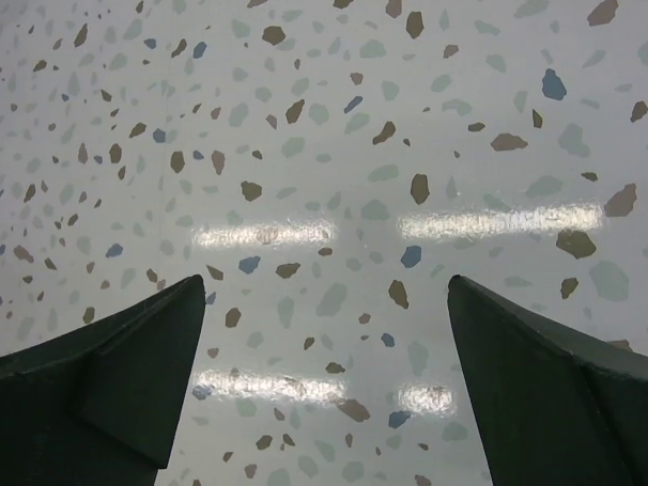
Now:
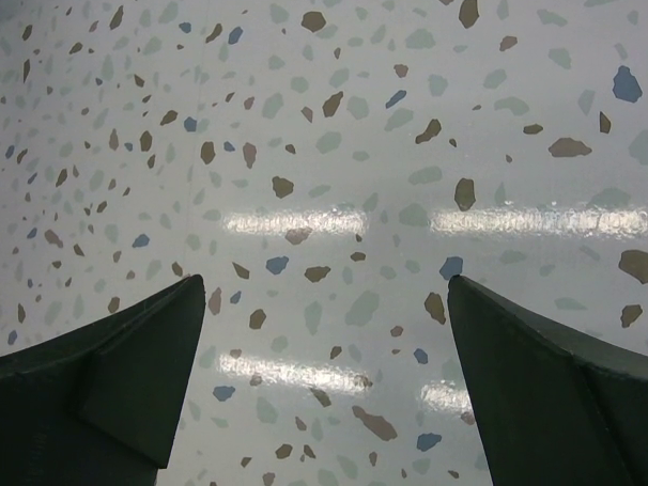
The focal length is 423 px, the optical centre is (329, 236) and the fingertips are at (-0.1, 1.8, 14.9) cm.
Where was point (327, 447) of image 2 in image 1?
[305, 434]
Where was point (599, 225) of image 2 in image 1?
[537, 210]
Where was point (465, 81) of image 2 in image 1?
[415, 86]
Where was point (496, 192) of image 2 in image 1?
[447, 185]
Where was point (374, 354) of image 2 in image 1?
[345, 341]
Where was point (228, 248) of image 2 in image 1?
[201, 251]
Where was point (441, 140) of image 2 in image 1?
[395, 140]
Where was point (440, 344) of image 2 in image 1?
[404, 327]
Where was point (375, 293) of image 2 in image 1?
[343, 284]
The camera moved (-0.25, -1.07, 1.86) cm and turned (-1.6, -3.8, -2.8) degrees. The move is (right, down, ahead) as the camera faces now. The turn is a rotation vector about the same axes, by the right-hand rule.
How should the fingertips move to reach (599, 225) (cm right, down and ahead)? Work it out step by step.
Same point in image 1: (537, 210)
Lens distortion: small, but the point shifts too little to triangulate reliably
Depth ~ 22.6 cm
Right of the camera ~ 14.6 cm
Down from the camera ~ -0.6 cm
Offset = (right, down, depth) - fingertips = (14.6, -0.6, 22.6) - (-0.1, 1.8, 14.9) = (14.7, -2.4, 7.7) cm
Between the fingers? no
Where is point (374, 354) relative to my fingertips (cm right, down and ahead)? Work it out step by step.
Same point in image 1: (345, 341)
Lens distortion: small
Corrected for the turn = (345, 341) rotated by (1.6, 3.8, 2.8) degrees = (368, 330)
Disparity in y = 330 - 354 = -24 px
Pixels from centre = 330 - 236 = 94 px
Depth = (focal length * move down - pixels from centre * move ahead) / disparity = (423 * (-1.07) - 94 * 1.86) / (-24) = (-452.61 - 174.84) / (-24) = -627.45 / (-24) = 26.1 cm
Right of the camera = (x - centre x) * depth / focal length = (374 - 329) * 26.1 / 423 = 2.8 cm
Down from the camera = (y - centre y) * depth / focal length = (354 - 236) * 26.1 / 423 = 7.3 cm
Offset = (right, down, depth) - fingertips = (2.8, 7.3, 26.1) - (-0.1, 1.8, 14.9) = (2.9, 5.5, 11.2) cm
Between the fingers? no
